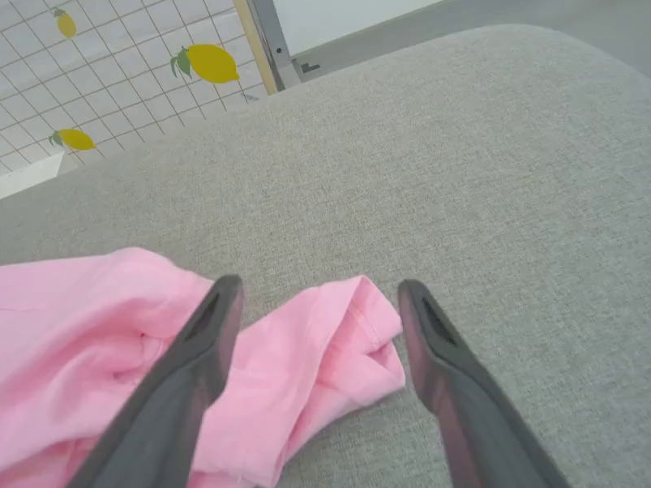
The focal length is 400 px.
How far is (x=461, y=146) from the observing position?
0.262 m

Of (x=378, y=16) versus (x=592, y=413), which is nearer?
(x=592, y=413)

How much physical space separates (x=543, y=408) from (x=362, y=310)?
82 millimetres

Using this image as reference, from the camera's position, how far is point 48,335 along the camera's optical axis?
0.172 meters

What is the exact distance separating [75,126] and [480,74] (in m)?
0.808

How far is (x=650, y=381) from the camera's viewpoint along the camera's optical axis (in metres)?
0.164

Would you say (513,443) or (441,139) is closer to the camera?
(513,443)

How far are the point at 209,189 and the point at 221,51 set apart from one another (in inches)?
23.15

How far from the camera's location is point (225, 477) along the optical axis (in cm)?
15.5

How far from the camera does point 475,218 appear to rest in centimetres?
22.4

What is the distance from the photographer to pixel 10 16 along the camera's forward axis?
63.6 cm

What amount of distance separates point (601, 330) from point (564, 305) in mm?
17

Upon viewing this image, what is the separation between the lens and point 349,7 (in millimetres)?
929

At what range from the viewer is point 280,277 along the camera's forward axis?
0.224 m

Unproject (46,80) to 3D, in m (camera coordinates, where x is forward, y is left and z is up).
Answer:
(0.723, 0.523, 0.308)

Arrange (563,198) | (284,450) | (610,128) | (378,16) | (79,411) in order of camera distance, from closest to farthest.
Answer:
(284,450), (79,411), (563,198), (610,128), (378,16)

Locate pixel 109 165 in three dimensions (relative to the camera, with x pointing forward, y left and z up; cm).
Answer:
(35.2, 19.4, 7.1)

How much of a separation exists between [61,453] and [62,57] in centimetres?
77.8

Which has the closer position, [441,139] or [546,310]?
[546,310]

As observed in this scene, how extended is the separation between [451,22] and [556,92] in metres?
0.863

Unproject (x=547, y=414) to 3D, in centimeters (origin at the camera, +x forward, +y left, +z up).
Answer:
(16.3, -8.9, -6.9)

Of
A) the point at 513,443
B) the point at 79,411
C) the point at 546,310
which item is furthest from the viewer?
the point at 546,310

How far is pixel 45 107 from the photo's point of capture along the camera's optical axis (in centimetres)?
75.8
